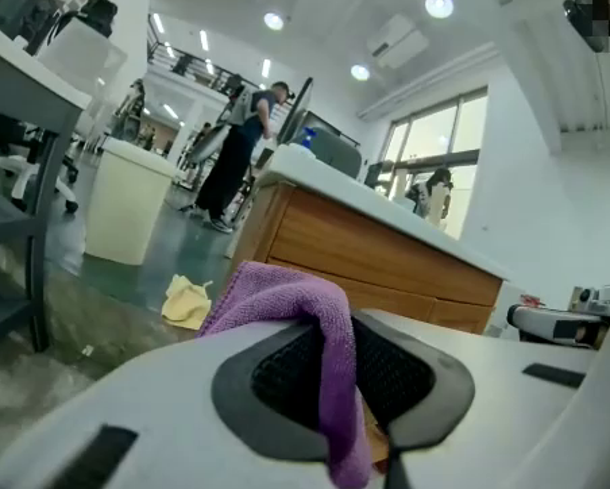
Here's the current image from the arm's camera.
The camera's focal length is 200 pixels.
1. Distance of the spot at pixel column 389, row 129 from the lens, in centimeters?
Its depth is about 544.3 centimeters.
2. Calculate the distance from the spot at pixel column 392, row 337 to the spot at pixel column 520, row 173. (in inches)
Estimated: 138.3 inches.
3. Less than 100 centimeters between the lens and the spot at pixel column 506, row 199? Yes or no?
no
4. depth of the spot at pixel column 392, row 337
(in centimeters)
Its depth is about 7.7 centimeters.
